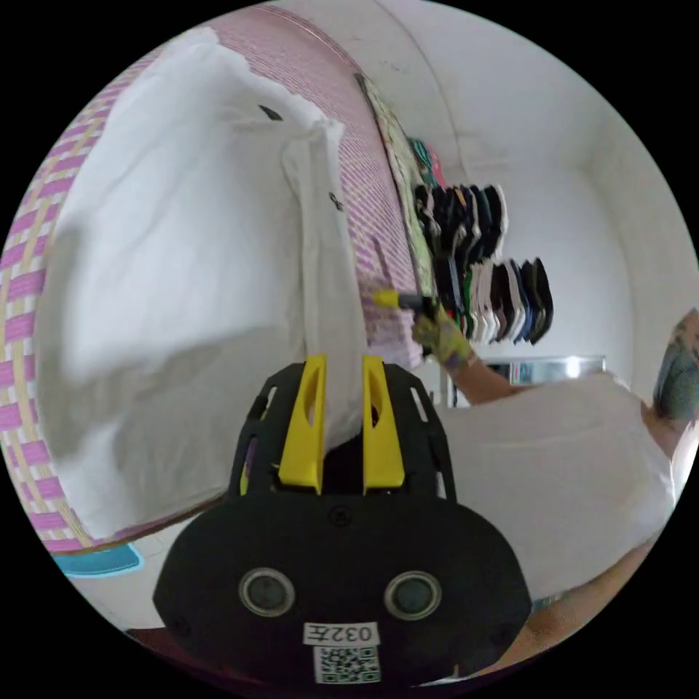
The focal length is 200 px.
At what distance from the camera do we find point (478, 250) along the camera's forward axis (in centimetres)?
107.1

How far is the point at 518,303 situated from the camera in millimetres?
740

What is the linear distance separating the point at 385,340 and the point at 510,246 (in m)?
2.425

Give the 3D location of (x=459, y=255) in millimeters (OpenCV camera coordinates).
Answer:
(706, -670, 1155)

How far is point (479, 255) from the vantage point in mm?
1140

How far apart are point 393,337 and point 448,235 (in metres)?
0.868

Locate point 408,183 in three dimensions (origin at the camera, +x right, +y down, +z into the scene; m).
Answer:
(0.315, -0.972, 0.880)

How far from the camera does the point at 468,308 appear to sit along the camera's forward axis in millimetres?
902

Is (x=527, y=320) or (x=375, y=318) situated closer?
(x=375, y=318)

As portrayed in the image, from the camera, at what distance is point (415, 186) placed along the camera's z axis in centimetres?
93.1

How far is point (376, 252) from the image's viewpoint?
0.527 m

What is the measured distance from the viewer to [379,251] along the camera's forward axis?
54.8cm

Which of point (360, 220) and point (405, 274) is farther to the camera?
point (405, 274)

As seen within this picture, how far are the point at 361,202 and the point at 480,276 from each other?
73.1cm

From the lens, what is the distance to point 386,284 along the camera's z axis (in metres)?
0.575

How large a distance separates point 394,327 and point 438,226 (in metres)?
0.780

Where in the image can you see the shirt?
[181,292]

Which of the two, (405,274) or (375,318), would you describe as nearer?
(375,318)
